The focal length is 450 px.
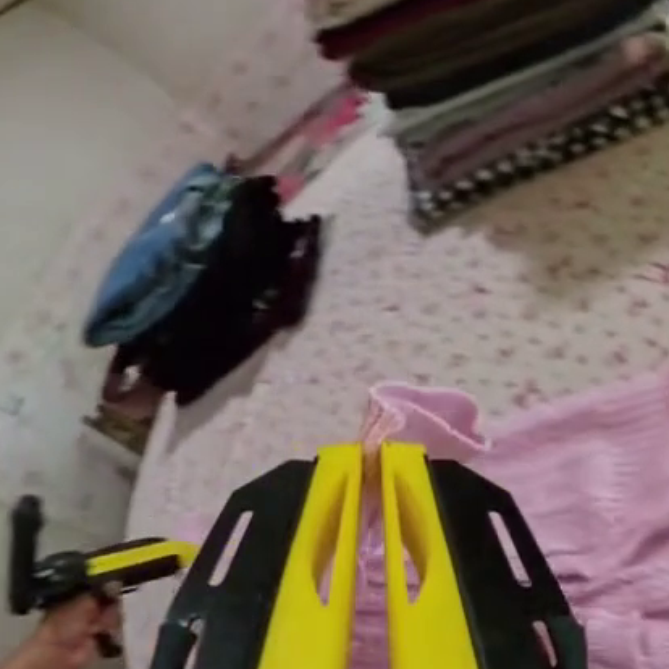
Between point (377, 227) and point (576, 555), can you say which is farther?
point (377, 227)

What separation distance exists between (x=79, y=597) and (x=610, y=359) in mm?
512

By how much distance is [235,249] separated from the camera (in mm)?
728

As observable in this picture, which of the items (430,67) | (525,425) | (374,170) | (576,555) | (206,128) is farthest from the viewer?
(206,128)

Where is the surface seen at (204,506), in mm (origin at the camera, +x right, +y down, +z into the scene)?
(-202, 252, 637)

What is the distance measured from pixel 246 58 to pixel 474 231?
2.88 m

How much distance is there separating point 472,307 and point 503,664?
17.00 inches

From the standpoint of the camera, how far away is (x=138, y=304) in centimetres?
77.4

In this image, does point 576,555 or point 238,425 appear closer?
point 576,555

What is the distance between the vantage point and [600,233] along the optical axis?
0.39 m

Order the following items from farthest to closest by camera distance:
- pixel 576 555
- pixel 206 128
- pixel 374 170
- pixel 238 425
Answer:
pixel 206 128
pixel 374 170
pixel 238 425
pixel 576 555

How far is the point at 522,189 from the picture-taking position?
0.52 metres

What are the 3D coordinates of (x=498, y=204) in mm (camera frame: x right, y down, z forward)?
(199, -168, 543)

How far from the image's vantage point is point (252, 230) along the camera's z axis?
76.0cm

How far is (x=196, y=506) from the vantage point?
0.65m

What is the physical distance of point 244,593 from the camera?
0.07 metres

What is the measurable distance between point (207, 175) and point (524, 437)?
2.507 feet

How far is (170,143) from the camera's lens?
9.412 feet

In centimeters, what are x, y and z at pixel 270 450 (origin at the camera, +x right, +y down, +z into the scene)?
(-8.6, 15.1, 58.6)

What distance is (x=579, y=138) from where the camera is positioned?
47.2 cm

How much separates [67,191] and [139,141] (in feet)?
2.08

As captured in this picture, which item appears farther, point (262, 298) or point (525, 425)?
point (262, 298)

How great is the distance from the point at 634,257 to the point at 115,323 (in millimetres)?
799
